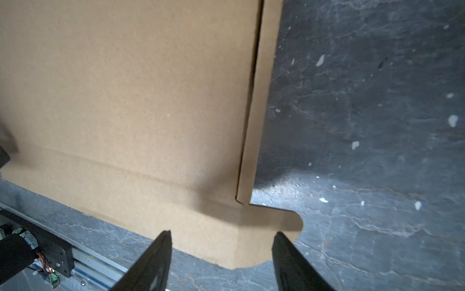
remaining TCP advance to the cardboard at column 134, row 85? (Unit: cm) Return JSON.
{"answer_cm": 4.7}
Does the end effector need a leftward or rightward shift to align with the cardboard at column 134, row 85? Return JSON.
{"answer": "left"}
